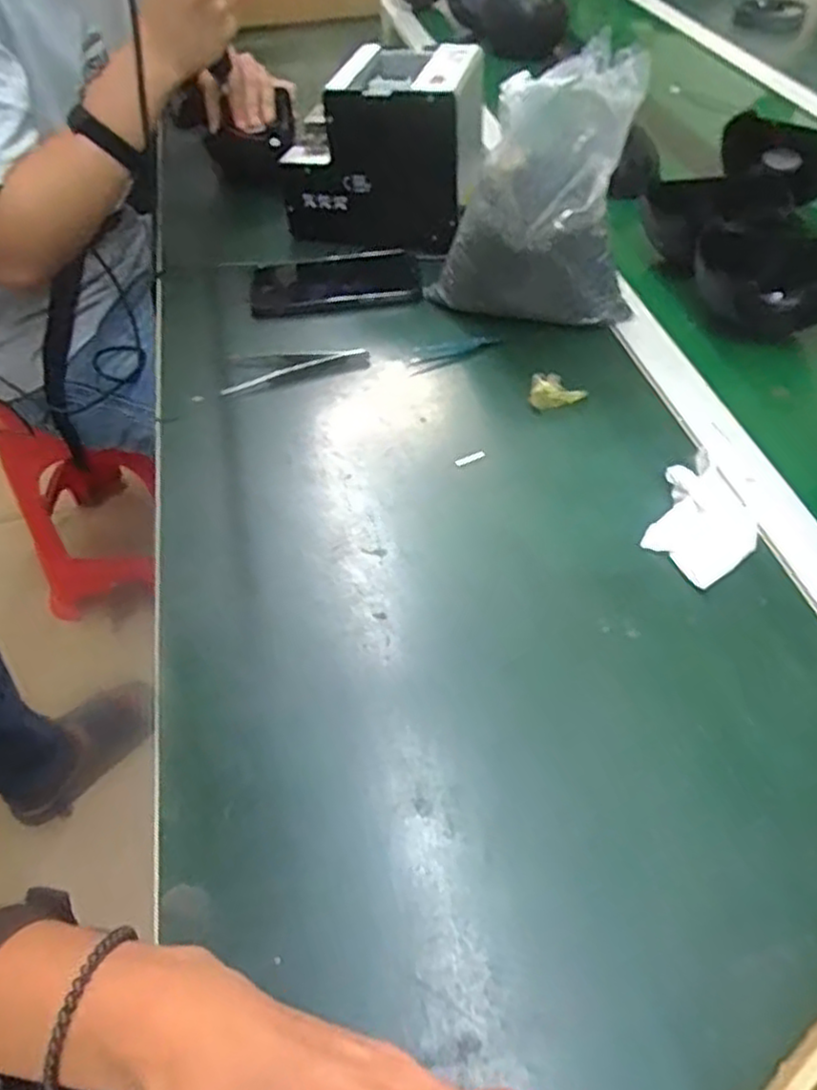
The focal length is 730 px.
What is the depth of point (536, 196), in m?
0.544
